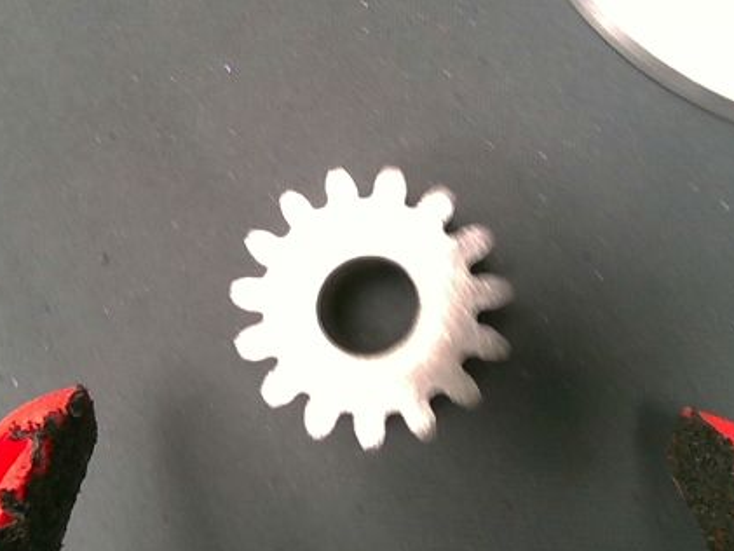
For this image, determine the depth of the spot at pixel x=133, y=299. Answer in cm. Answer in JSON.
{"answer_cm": 13}
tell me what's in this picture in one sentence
a shiny silver gear with a hole through its center lies on a dark grey surface, with red and black gripper fingertips at the lower left and right and part of a bright round object in the top right corner.
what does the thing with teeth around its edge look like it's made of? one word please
metal
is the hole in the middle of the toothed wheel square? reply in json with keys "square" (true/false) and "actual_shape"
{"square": false, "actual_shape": "round"}
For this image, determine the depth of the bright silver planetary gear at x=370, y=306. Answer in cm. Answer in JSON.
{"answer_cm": 12}
